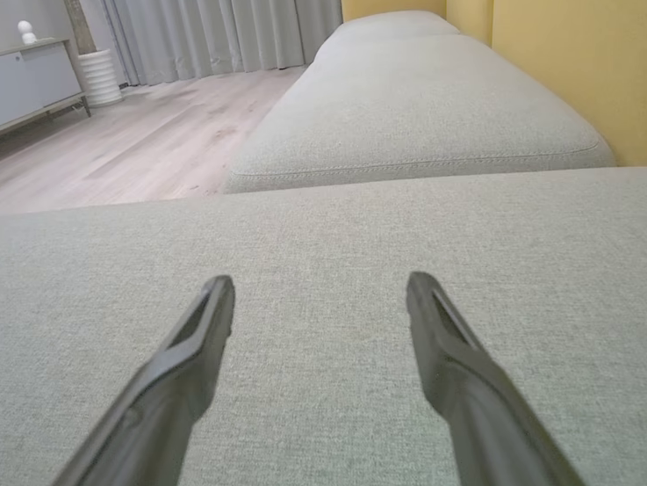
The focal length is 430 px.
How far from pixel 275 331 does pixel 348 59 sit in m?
1.073

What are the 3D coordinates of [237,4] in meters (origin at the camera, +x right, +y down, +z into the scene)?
(-0.675, -1.866, 3.399)

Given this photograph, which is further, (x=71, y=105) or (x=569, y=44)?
(x=71, y=105)

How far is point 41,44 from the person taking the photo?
246.4 centimetres

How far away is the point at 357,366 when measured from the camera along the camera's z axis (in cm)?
21.5

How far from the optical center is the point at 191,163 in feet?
5.701

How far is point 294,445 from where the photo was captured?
0.606 ft

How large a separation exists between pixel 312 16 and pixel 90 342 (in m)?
3.632

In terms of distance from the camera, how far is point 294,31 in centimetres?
344.1

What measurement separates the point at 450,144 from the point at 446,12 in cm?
219.8

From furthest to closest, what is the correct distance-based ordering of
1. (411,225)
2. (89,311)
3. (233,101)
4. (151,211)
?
1. (233,101)
2. (151,211)
3. (411,225)
4. (89,311)

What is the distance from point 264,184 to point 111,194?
1177 mm

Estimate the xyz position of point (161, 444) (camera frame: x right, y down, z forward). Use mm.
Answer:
(-26, 32, 66)

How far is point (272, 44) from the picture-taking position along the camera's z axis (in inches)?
138.02

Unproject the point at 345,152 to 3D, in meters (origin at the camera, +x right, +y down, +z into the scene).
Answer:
(0.030, -0.126, 0.608)

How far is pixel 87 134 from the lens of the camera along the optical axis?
2416mm

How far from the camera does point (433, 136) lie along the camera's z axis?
598 mm

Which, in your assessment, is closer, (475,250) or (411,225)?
(475,250)

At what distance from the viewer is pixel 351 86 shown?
2.775ft

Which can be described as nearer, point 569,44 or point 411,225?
point 411,225

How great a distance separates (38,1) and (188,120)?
63.61 inches

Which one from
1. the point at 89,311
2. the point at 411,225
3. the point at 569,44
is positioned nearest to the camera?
the point at 89,311

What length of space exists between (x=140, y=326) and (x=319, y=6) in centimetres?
361.8
